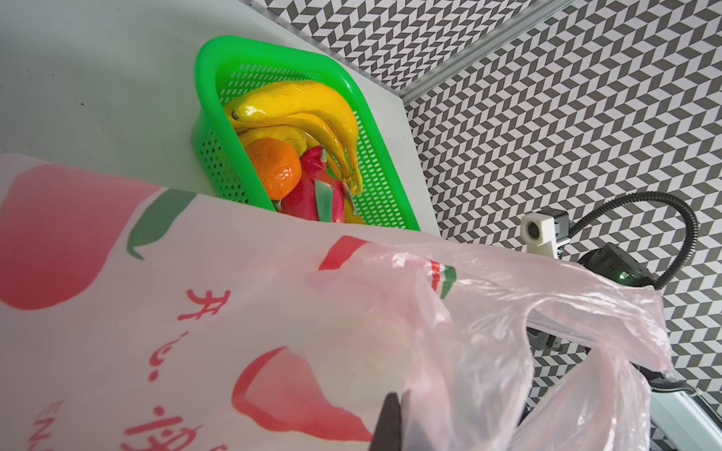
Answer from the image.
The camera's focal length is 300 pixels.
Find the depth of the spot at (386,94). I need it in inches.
~30.8 in
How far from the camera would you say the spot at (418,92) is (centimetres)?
~85.7 cm
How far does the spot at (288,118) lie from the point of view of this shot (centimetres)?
~34.8 cm
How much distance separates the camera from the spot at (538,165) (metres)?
~0.702 m
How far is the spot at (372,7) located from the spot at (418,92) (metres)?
~0.318 m
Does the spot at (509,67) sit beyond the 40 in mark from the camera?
no
